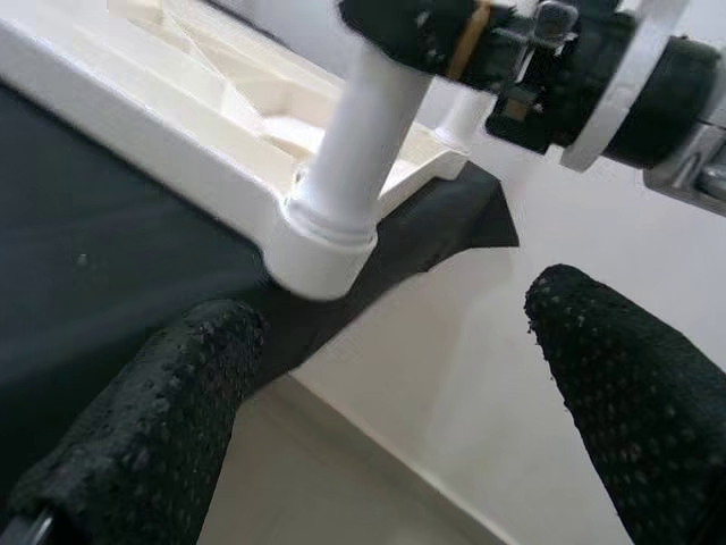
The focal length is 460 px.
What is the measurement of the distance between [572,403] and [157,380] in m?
0.069

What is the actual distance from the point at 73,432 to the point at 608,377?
7.7cm

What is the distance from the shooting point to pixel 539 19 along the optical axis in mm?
165

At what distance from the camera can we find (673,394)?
2.46 inches

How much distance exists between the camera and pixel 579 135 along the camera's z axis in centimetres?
18.0

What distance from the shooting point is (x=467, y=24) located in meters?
0.173

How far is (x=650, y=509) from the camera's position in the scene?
0.063m

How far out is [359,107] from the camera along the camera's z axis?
21.0cm

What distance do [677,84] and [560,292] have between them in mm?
128

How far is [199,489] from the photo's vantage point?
70mm

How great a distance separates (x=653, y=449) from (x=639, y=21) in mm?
161

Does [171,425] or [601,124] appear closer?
[171,425]

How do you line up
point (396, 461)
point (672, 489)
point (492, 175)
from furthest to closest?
point (396, 461)
point (492, 175)
point (672, 489)

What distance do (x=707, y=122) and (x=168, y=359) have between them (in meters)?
0.197

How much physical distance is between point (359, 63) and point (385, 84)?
0.64 inches

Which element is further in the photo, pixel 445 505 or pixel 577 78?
pixel 445 505

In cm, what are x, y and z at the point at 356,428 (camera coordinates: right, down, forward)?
(-1.8, 31.2, 92.0)

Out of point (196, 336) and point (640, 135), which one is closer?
point (196, 336)

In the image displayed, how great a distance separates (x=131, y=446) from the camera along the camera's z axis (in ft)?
0.183

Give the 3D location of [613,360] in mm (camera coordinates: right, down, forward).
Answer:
(40, 14, 74)

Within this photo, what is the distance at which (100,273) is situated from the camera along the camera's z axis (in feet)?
0.607

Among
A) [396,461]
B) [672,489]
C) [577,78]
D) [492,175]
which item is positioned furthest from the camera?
[396,461]

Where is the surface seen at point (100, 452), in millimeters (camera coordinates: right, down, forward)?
(-31, 21, 54)
